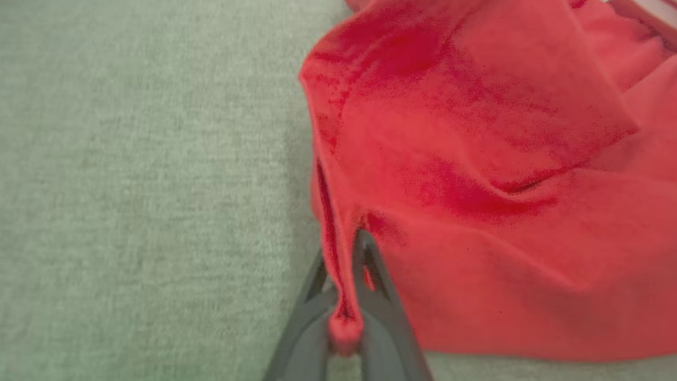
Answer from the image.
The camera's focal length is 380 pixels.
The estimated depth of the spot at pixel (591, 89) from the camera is 13 centimeters.
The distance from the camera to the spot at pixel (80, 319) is 10 centimeters.
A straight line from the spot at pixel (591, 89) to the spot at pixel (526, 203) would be 4 centimeters long.
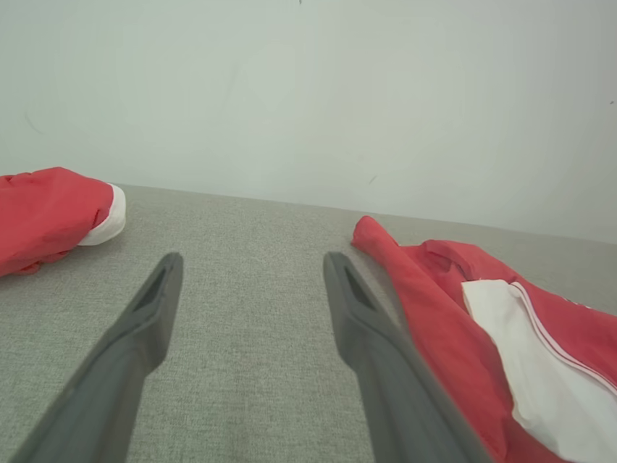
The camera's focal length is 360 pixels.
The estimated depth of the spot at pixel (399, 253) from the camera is 31 centimeters.
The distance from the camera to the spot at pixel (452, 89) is 62 centimeters.
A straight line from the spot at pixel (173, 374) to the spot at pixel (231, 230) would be 18 centimeters long.
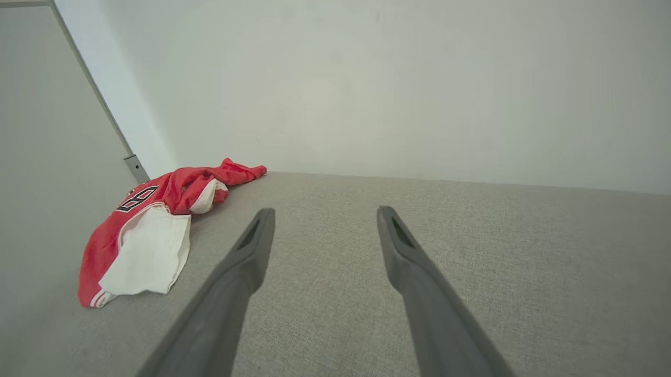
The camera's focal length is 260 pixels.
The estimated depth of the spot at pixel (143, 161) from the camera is 104 centimeters.
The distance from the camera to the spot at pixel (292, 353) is 19 centimeters.
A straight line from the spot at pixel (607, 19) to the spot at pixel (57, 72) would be 136 centimeters long.
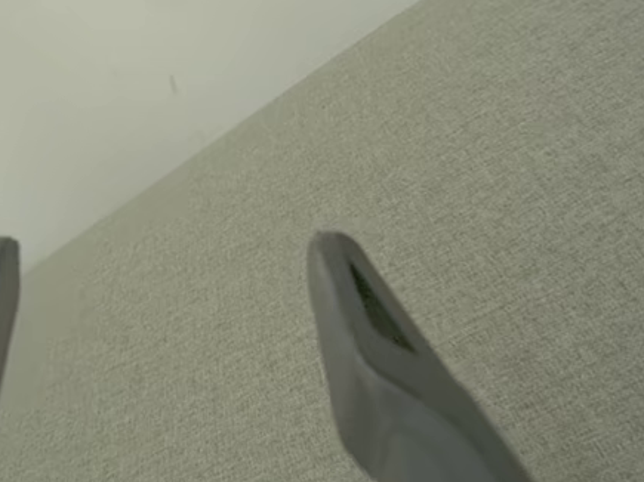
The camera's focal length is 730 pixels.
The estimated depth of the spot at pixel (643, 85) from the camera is 27 centimeters.
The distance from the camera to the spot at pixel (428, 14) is 42 centimeters.
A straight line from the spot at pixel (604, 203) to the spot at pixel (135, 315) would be 21 centimeters long.
